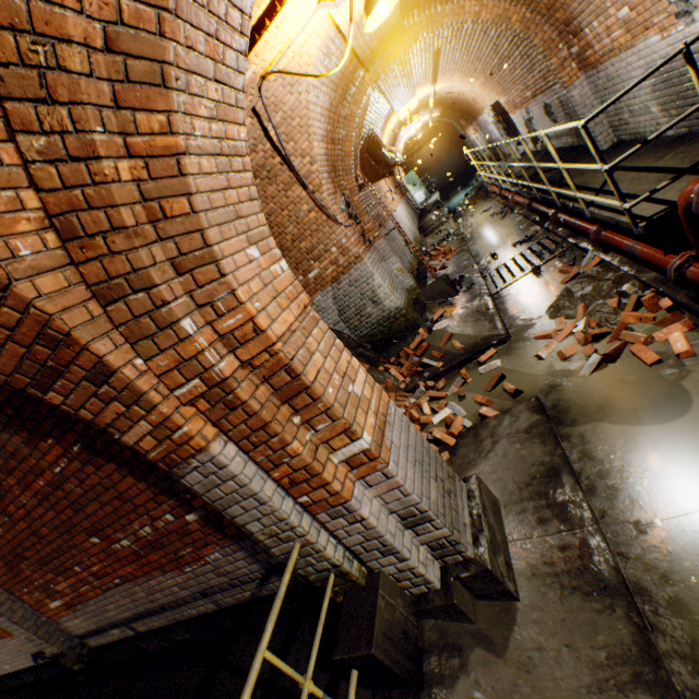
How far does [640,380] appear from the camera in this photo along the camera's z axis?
3414 mm

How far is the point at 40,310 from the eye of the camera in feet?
5.42

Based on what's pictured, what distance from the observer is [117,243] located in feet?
5.56

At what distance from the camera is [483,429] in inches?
163

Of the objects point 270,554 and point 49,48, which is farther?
point 270,554

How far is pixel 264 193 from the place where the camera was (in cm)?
593

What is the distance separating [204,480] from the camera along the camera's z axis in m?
2.29

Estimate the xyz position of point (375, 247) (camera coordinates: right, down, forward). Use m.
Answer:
(0.58, -2.30, 7.88)

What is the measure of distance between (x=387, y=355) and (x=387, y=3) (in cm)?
531

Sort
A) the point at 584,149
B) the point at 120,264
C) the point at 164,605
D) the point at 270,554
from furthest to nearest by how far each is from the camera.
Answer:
the point at 584,149
the point at 164,605
the point at 270,554
the point at 120,264

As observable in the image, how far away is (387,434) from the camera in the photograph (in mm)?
2477

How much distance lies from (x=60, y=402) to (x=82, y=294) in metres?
0.73

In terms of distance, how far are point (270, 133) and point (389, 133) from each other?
10743 mm

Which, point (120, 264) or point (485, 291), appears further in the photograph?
point (485, 291)

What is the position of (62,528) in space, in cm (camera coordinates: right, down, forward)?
(-281, 175, 342)

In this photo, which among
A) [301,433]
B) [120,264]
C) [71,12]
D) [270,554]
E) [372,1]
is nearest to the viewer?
[71,12]

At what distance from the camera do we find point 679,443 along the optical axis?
2750 mm

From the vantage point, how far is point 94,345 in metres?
1.80

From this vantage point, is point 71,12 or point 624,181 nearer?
point 71,12

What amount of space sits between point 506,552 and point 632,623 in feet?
2.65

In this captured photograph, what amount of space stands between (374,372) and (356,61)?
5245 millimetres

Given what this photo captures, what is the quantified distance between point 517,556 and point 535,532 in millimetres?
250

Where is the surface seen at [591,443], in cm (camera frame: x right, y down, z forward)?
(225, 88, 325)
